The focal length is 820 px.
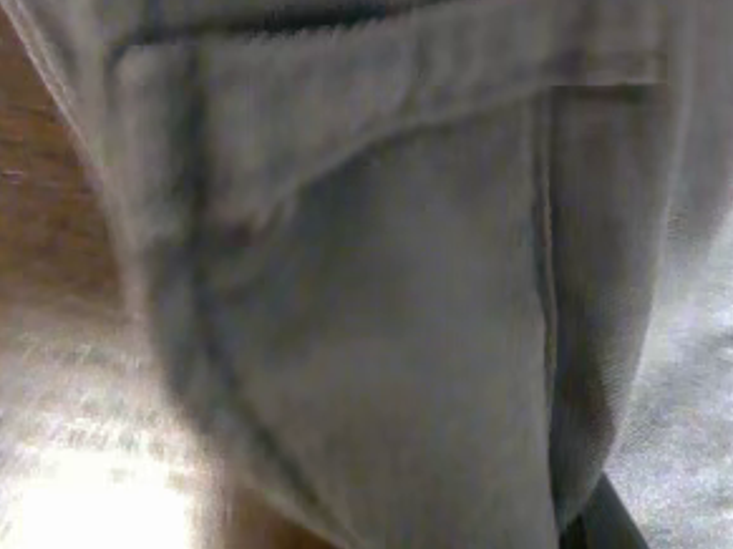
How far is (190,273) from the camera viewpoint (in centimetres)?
10.5

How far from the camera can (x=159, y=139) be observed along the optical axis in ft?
0.330

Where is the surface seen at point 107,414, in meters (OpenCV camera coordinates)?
(-0.032, 0.017, 0.112)

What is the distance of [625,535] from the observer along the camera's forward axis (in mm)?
72

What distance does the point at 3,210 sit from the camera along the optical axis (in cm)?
10.0

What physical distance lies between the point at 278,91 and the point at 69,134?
24 mm

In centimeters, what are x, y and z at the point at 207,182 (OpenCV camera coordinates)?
(-1.8, -1.1, 10.3)

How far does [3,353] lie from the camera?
0.106 meters

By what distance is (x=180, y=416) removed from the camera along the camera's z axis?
11.1cm

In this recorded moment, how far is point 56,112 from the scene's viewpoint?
0.321 feet

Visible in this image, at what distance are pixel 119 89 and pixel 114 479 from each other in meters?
0.051

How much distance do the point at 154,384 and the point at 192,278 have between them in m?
0.015

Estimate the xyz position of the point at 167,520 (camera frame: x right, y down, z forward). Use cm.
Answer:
(-2.6, 3.3, 11.9)

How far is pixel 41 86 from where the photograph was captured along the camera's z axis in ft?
0.317

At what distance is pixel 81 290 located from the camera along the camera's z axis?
10.6 centimetres
